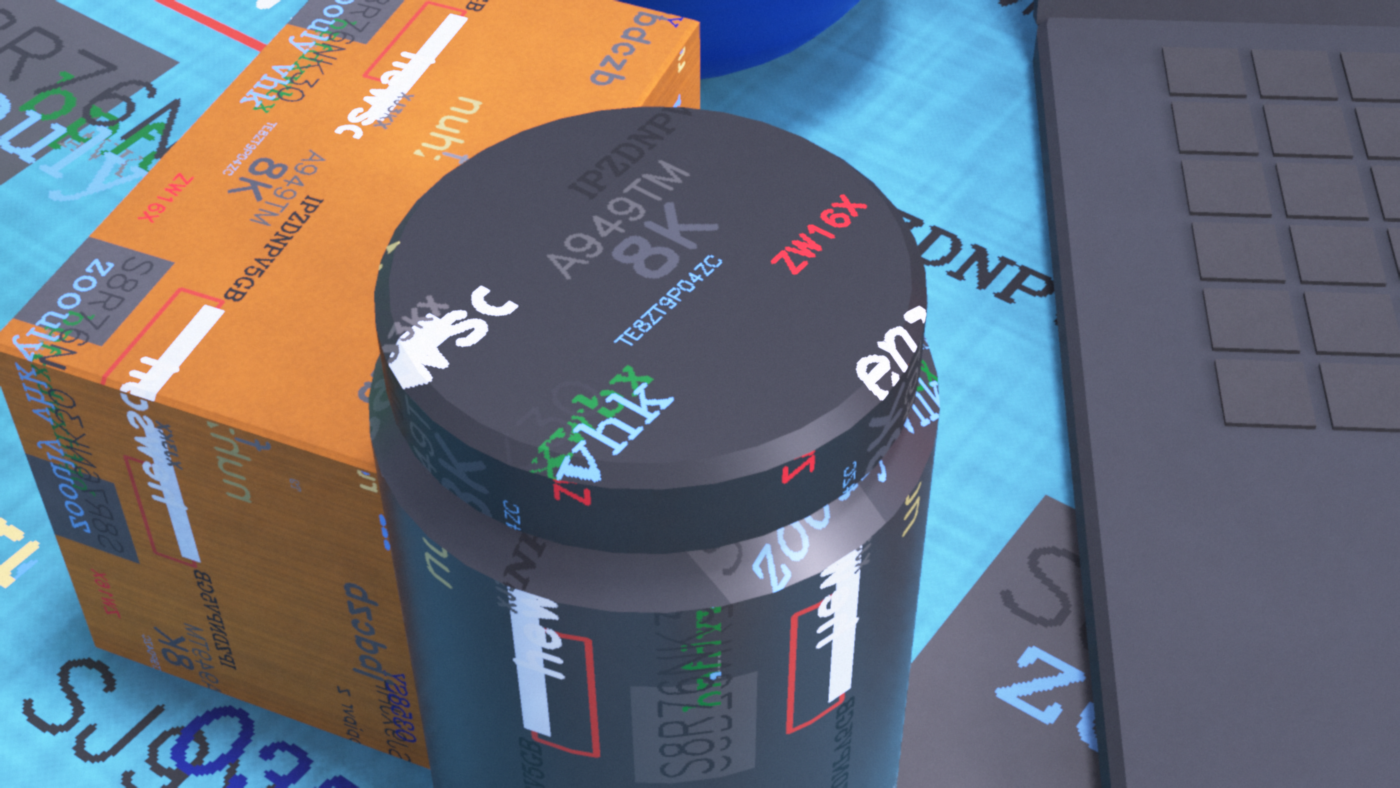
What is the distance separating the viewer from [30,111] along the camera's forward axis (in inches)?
17.65

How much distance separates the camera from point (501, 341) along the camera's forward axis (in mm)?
233

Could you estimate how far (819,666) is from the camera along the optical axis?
24.9 cm

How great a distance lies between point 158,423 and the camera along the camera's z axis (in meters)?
0.290

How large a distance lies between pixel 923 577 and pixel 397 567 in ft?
0.408

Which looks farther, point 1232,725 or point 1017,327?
point 1017,327

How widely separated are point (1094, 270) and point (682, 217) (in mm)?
165

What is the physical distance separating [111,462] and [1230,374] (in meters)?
0.197

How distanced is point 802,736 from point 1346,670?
11.4cm

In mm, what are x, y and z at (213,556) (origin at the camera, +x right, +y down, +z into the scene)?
(-74, 25, 310)

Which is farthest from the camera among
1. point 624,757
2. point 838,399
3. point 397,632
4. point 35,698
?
point 35,698

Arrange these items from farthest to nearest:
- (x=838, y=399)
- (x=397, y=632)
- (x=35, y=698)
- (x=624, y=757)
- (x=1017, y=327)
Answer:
(x=1017, y=327) → (x=35, y=698) → (x=397, y=632) → (x=624, y=757) → (x=838, y=399)

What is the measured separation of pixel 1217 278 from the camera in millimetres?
390

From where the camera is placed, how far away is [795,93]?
45.1 cm

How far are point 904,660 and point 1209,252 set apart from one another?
0.153 m

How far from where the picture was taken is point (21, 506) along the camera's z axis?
0.369 meters

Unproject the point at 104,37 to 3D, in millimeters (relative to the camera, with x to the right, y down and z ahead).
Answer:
(-136, -82, 467)

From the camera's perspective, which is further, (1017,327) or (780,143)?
(1017,327)

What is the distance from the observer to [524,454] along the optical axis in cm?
22.2

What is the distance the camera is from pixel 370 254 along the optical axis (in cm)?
30.6

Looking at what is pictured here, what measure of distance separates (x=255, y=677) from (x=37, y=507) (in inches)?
2.60

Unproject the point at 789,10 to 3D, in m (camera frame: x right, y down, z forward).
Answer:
(0.018, -0.078, 0.414)

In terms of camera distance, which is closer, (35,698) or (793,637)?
(793,637)
